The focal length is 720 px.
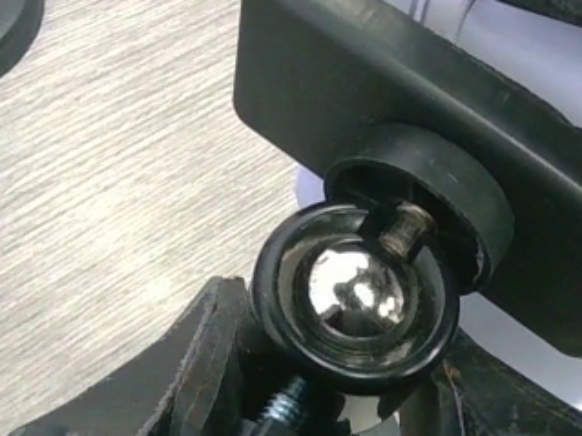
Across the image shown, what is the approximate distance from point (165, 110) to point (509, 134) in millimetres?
233

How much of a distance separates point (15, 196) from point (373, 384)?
0.730 feet

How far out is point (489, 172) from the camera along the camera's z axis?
0.093 meters

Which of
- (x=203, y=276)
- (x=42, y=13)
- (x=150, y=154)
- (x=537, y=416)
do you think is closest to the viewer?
(x=537, y=416)

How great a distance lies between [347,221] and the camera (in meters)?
0.098

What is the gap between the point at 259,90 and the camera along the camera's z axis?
10.7 cm

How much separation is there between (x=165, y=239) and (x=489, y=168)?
201 millimetres

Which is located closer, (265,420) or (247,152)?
(265,420)

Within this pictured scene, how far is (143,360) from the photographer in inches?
4.18

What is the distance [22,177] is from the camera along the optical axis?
283mm

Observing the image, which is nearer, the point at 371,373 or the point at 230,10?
the point at 371,373

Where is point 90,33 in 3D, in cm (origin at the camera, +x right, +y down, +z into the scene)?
(-8.7, -8.0, 31.7)

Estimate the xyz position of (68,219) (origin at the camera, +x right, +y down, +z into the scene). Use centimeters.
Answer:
(-8.4, 0.1, 27.8)

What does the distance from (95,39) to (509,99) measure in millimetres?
259

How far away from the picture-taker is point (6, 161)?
0.935ft

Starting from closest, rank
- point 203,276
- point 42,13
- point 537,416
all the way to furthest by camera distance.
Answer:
point 537,416
point 203,276
point 42,13

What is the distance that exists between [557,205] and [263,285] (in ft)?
0.129

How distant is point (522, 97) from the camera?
0.303ft

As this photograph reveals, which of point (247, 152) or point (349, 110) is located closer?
point (349, 110)

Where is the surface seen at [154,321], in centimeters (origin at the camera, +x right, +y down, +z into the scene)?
(-4.9, 3.8, 26.4)

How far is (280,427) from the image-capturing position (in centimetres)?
9.6

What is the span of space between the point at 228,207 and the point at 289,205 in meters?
0.024

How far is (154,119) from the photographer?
303 millimetres
